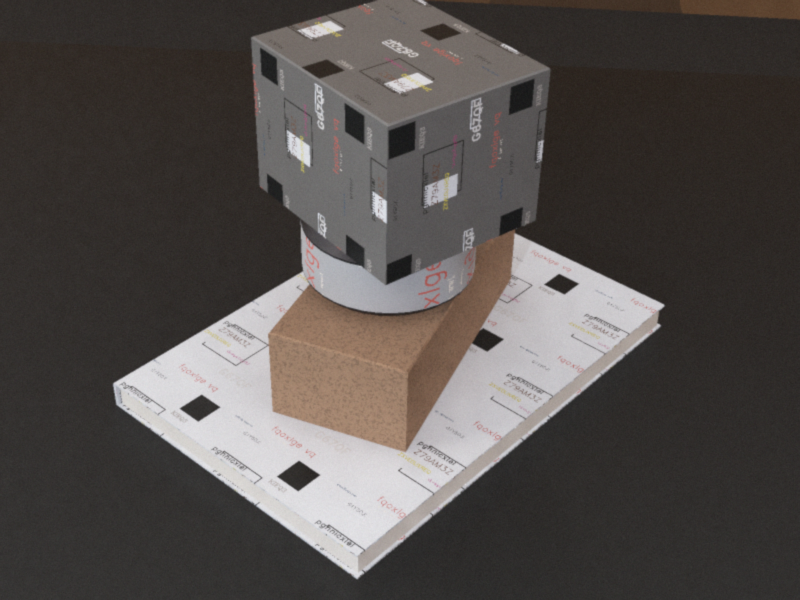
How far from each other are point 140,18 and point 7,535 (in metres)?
2.25

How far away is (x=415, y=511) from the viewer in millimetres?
555

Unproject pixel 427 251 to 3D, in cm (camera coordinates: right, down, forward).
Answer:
(1.2, -2.1, 54.6)

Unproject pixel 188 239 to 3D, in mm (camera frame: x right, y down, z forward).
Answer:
(-128, -37, 746)

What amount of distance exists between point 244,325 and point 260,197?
6.02 inches

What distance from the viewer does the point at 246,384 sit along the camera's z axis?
0.62m

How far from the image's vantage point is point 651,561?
547 millimetres

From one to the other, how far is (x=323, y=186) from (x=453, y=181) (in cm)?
6.0

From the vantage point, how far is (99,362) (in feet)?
2.14

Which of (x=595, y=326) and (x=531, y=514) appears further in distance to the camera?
(x=595, y=326)

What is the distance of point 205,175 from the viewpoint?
0.81m

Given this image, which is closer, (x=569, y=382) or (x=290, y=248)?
(x=569, y=382)

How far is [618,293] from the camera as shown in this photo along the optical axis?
0.68 metres

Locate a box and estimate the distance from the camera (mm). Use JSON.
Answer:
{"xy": [399, 132], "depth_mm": 499}

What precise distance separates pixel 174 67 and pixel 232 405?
40.9cm

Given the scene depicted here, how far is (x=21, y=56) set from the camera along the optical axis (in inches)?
37.07

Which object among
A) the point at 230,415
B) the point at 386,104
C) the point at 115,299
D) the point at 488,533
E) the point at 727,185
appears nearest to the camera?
the point at 386,104

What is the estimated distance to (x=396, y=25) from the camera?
0.57m
